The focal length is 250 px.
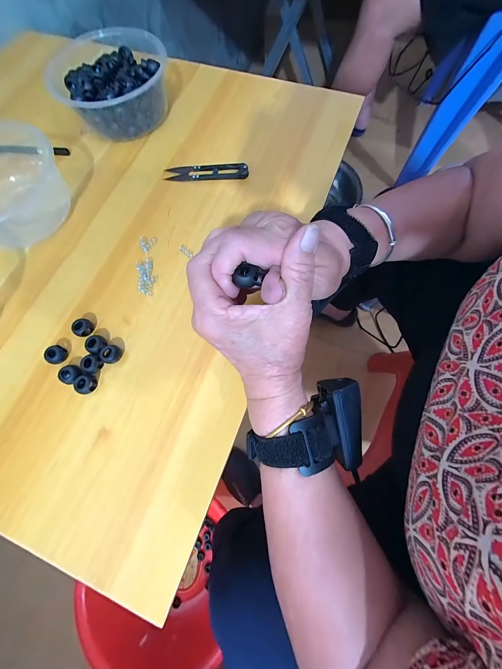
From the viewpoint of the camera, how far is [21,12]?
1.339 feet

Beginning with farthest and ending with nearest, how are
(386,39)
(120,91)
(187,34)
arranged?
(187,34), (386,39), (120,91)

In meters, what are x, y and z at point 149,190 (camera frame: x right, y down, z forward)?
(-0.121, -0.173, 0.301)

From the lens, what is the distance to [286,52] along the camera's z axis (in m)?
0.747

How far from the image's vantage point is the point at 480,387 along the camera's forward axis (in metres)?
0.161

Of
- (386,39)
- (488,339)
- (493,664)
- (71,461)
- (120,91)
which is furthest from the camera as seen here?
(386,39)

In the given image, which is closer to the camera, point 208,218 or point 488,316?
point 488,316

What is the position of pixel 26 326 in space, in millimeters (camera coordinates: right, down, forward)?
(-221, -8, 253)

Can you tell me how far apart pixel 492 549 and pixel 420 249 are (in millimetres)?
231

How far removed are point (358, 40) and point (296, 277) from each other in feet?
2.434

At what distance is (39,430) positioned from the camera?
0.748 ft

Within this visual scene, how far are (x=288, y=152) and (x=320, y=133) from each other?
0.047 m

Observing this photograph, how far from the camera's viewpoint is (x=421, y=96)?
0.919m

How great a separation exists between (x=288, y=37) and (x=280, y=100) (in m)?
0.635

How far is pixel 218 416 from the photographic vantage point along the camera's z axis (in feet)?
0.741

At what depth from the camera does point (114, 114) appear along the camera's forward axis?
0.939ft

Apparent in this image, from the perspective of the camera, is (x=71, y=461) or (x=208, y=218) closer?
(x=71, y=461)

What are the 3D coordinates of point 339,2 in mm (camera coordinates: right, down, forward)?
(312, -1163, 849)

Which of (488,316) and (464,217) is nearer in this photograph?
(488,316)

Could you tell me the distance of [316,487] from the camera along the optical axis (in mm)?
167

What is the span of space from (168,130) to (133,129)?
41mm

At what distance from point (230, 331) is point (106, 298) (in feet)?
0.580

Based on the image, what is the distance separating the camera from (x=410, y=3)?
1.482 feet
